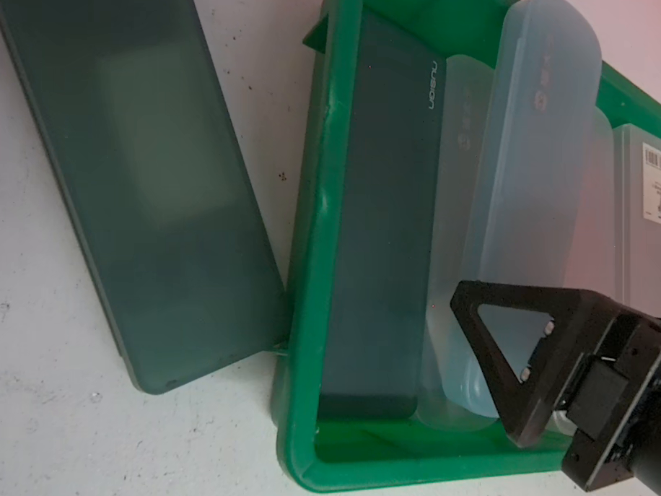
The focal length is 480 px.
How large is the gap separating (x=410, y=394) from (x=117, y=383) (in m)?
0.135

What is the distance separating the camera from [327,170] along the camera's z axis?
0.676 feet

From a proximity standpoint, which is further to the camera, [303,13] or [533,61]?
[303,13]

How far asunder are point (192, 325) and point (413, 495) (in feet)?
0.535

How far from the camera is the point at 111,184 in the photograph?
0.212 metres

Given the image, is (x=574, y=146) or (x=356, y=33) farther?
(x=574, y=146)

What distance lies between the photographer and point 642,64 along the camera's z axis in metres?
0.443

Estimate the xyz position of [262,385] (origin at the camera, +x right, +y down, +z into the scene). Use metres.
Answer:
(-0.032, 0.065, 0.246)

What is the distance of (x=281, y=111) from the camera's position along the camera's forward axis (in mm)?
267

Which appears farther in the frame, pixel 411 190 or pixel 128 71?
pixel 411 190

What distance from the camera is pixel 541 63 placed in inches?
9.71

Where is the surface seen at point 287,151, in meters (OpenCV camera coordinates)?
(-0.020, -0.046, 0.266)

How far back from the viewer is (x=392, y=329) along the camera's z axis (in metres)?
0.248

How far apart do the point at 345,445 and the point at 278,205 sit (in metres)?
0.118

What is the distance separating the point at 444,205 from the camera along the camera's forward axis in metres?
0.277

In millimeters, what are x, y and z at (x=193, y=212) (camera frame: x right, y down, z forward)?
(-56, -13, 221)

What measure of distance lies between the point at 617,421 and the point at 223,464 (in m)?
0.177

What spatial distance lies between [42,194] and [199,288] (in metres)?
0.069

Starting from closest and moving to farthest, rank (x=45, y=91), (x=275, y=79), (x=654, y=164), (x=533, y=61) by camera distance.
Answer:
1. (x=45, y=91)
2. (x=533, y=61)
3. (x=275, y=79)
4. (x=654, y=164)

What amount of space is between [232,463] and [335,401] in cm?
5.6

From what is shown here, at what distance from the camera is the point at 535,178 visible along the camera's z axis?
0.795 ft

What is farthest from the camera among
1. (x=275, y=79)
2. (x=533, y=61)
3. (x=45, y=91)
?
(x=275, y=79)

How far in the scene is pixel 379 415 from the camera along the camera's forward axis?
239 mm
